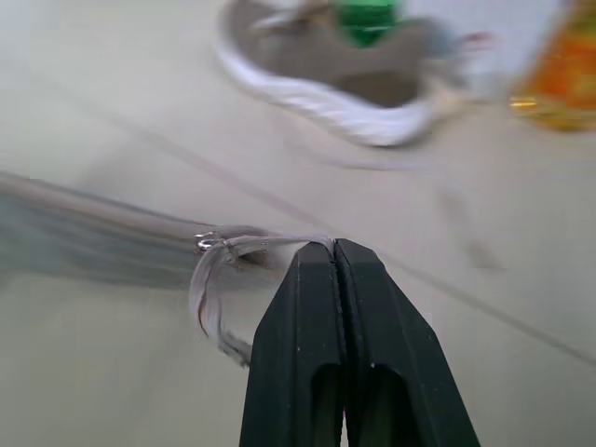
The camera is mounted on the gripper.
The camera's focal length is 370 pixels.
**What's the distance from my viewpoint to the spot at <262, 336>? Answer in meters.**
0.064 m

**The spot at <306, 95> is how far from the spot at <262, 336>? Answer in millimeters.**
339 mm

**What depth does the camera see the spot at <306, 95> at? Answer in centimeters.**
36.8 cm

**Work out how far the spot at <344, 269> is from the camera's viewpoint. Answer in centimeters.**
7.7 cm

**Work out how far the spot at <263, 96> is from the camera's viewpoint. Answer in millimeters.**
394 mm

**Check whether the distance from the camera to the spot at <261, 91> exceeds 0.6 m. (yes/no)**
No

